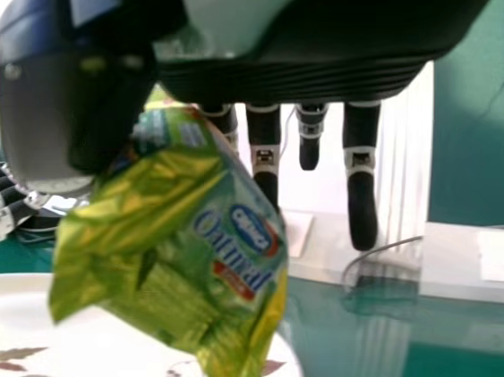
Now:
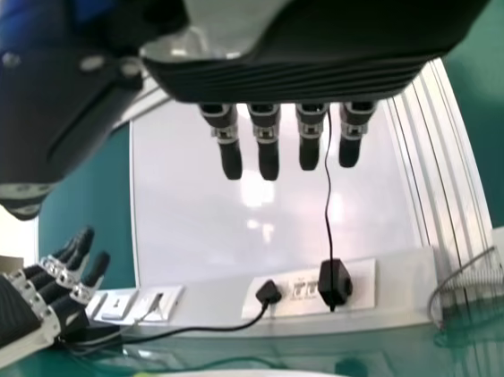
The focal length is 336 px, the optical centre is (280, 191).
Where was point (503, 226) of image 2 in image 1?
[437, 222]
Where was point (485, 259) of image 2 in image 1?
[411, 245]
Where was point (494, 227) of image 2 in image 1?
[428, 220]
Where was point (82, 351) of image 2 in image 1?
[31, 239]
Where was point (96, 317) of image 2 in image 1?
[44, 206]
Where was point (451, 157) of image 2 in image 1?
[410, 145]
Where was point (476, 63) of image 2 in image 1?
[464, 68]
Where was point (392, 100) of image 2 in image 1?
hidden
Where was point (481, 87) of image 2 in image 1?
[460, 91]
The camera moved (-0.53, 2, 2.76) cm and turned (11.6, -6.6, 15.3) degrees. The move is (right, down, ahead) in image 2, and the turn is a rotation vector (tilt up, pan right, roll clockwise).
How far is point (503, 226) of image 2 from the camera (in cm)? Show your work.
Same point in image 1: (437, 222)
Lens distortion: too large to triangulate
Depth by eye ≈ 43.9 cm
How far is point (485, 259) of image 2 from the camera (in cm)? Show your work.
Same point in image 1: (411, 245)
Lens distortion: too large to triangulate
Depth by eye ≈ 43.3 cm
